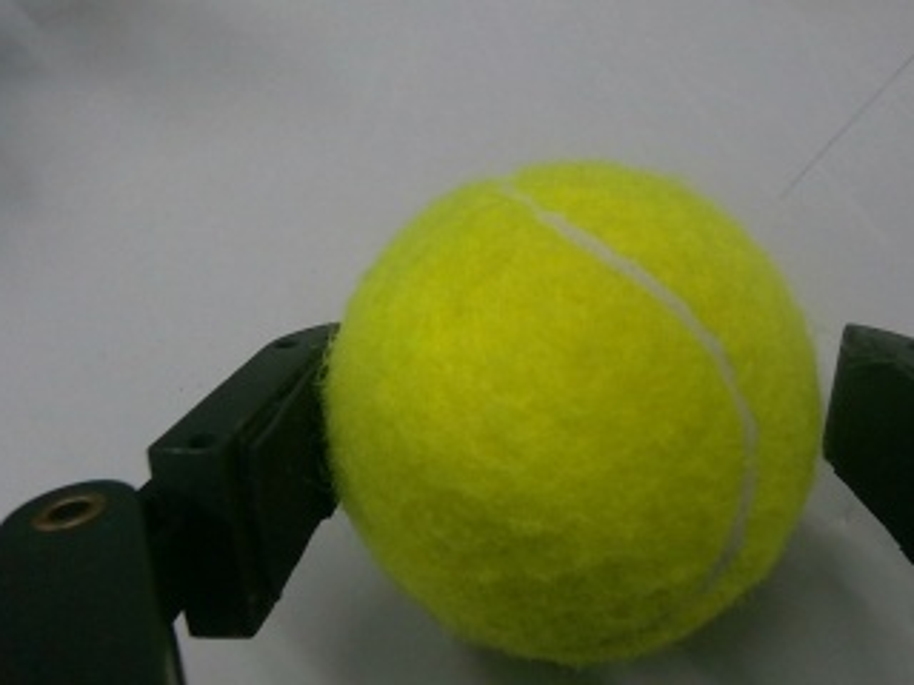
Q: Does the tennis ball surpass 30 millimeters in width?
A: yes
